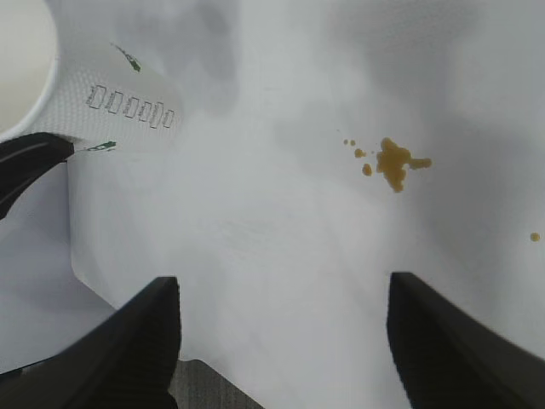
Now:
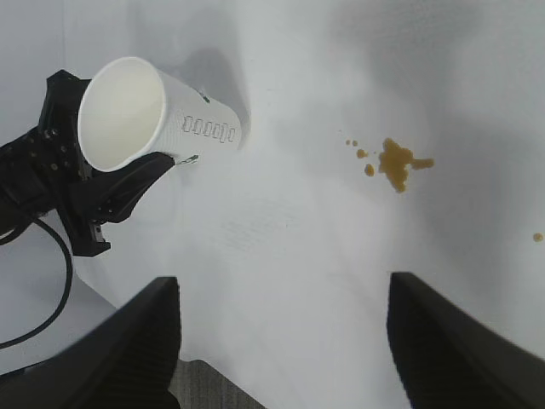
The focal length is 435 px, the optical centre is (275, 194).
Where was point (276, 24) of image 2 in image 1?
[273, 23]
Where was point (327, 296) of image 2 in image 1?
[325, 296]
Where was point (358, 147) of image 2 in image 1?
[356, 147]
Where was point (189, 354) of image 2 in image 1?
[187, 353]
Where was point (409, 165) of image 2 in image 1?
[406, 165]
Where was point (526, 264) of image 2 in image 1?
[524, 264]
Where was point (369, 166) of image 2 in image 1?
[366, 166]
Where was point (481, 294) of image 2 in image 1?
[479, 294]
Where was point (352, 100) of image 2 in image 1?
[349, 99]
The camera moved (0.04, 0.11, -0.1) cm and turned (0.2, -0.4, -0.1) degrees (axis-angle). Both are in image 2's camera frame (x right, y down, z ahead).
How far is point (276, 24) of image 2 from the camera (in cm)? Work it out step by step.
In image 1: (273, 23)
Lens distortion: small
Corrected for the turn = (273, 23) rotated by (-0.2, 0.4, 0.1) degrees = (276, 25)
Parallax in y = 25 - 24 = 1 px, too small to triangulate
Depth ≈ 38.2 cm
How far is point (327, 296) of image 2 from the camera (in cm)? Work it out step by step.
In image 1: (325, 296)
Lens distortion: small
Corrected for the turn = (325, 296) rotated by (-0.2, 0.4, 0.1) degrees = (328, 298)
Parallax in y = 298 - 296 = 2 px, too small to triangulate
Depth ≈ 36.2 cm
